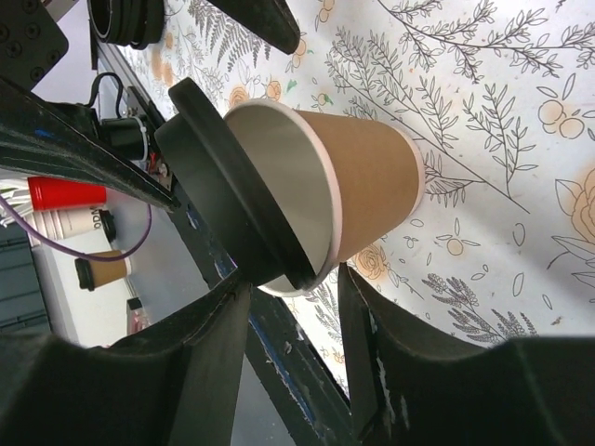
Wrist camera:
Camera distance of the point at (59,301), in centimetres?
=> Approximately 218.7 centimetres
Seen from the camera, which is farther off, the point at (323,137) or the point at (325,385)?
=> The point at (325,385)
Is it the point at (269,271) or the point at (508,65) that's farther from the camera?
=> The point at (508,65)
Which object, the point at (174,326) or the point at (421,32), has more distance to the camera?
=> The point at (421,32)
